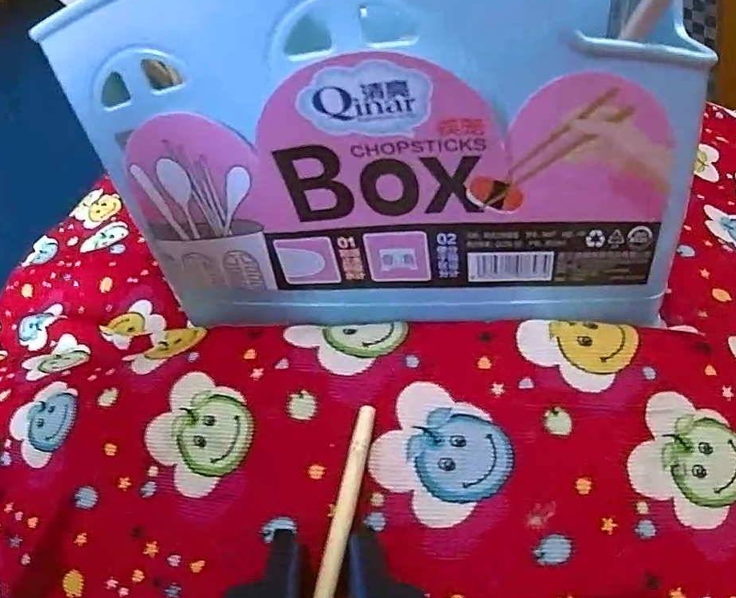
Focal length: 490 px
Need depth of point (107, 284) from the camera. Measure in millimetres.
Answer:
244
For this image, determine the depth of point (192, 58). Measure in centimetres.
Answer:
11.3
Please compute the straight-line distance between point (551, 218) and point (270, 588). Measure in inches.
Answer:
4.6
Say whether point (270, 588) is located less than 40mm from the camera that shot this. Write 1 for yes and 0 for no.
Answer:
0
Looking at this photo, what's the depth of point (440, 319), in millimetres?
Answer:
161
